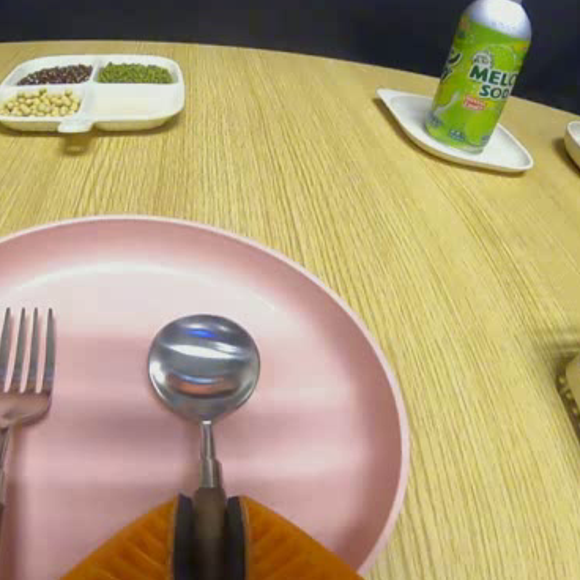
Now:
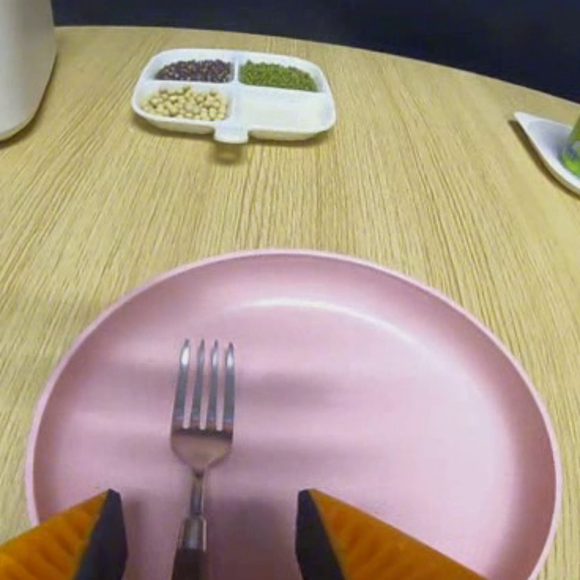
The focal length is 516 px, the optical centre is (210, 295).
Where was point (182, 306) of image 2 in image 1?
[2, 276]
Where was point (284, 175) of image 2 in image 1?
[128, 161]
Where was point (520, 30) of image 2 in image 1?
[390, 17]
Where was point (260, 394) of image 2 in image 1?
[82, 356]
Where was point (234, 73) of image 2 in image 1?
[92, 74]
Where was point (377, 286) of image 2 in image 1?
[199, 246]
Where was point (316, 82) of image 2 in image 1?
[171, 76]
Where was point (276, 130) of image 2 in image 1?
[123, 119]
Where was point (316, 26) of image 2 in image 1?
[190, 30]
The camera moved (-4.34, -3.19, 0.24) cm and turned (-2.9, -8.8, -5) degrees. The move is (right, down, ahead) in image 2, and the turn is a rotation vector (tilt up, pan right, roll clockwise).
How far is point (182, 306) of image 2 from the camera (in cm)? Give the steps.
In image 1: (2, 276)
Lens distortion: too large to triangulate
Depth ≈ 22.2 cm
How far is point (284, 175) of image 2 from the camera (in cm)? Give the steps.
In image 1: (128, 161)
Lens distortion: too large to triangulate
Depth ≈ 32.5 cm
